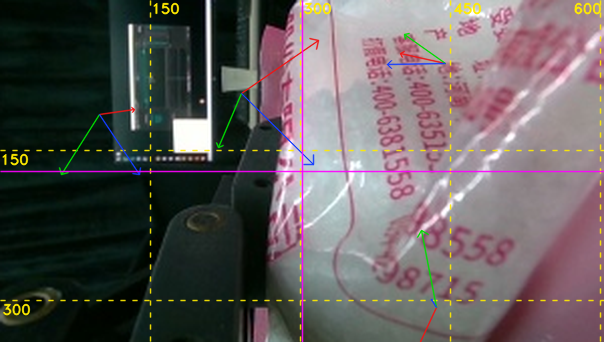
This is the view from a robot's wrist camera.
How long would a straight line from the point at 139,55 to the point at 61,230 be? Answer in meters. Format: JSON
{"answer_m": 1.04}
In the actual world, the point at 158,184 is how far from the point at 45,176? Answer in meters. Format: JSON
{"answer_m": 0.62}
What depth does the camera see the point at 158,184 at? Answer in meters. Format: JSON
{"answer_m": 2.15}
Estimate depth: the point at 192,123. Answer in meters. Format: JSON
{"answer_m": 2.01}
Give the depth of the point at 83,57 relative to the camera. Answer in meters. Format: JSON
{"answer_m": 2.17}
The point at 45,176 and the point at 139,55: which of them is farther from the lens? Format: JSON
{"answer": "point at 45,176"}
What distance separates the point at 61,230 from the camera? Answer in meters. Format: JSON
{"answer_m": 2.32}
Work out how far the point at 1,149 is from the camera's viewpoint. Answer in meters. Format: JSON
{"answer_m": 2.22}
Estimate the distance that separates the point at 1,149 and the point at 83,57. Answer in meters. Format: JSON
{"answer_m": 0.62}
